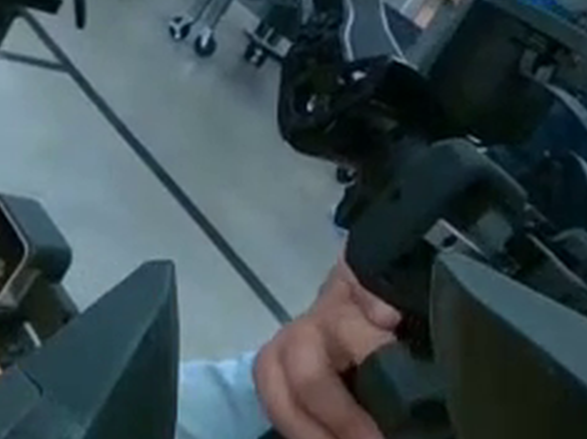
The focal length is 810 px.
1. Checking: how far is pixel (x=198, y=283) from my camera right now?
230.1 cm
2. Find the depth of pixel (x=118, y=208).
239.2 cm
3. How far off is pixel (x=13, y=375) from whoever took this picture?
7.3 cm
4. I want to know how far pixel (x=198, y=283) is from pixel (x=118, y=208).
34.2 cm
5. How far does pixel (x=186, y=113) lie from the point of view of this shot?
342.0 cm
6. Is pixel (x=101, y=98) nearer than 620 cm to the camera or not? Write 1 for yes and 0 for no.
1
